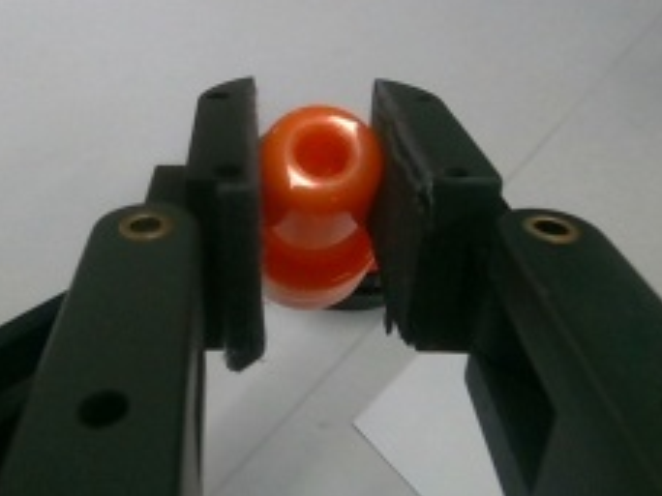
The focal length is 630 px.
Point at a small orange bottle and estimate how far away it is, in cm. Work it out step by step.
Position in the image: (317, 143)
Edges: (322, 108), (322, 306)
Size in pixels = 306 − 108 = 198 px
True size ≈ 3.5 cm
Distance from the camera = focal length × true size ÷ size in pixels = 630 × 3.5 ÷ 198 = 11.1 cm
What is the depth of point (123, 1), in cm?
25.5
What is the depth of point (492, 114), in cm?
26.2
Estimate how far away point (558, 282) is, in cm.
6.7
